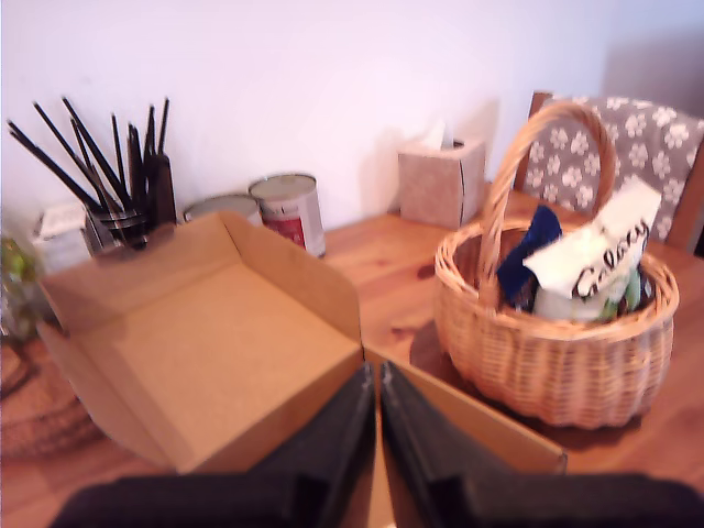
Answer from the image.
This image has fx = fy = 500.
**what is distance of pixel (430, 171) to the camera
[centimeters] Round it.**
~78 cm

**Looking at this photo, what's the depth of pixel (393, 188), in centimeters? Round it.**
~89 cm

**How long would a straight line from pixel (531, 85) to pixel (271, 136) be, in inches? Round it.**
~20 in

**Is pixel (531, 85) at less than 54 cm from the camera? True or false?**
false

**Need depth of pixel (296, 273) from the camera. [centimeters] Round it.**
~51 cm

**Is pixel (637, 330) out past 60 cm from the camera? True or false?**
false

